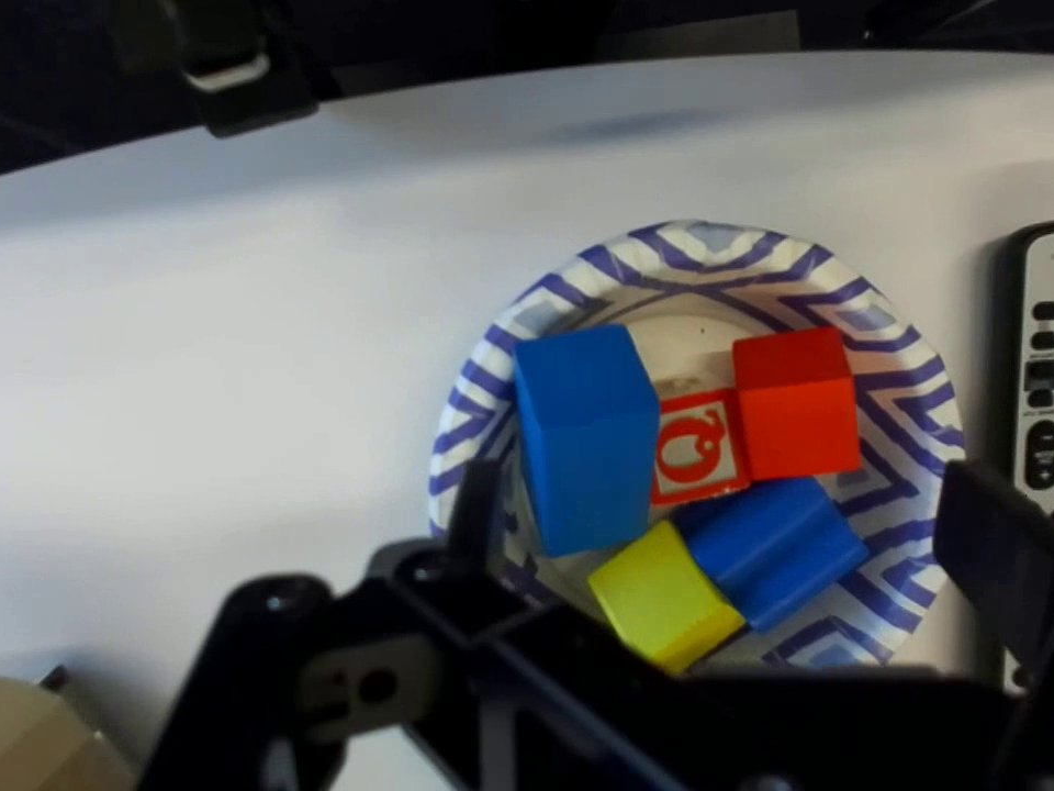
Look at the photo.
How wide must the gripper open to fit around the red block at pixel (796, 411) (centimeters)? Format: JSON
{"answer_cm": 3.4}
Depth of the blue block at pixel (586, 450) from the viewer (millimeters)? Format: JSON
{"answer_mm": 213}
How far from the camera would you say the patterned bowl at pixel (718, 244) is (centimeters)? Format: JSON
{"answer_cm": 22.5}
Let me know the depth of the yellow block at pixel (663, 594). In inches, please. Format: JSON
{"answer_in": 9.4}
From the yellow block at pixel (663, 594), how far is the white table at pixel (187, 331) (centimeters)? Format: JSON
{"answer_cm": 16.1}
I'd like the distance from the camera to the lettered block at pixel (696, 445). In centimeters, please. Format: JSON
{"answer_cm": 24.0}
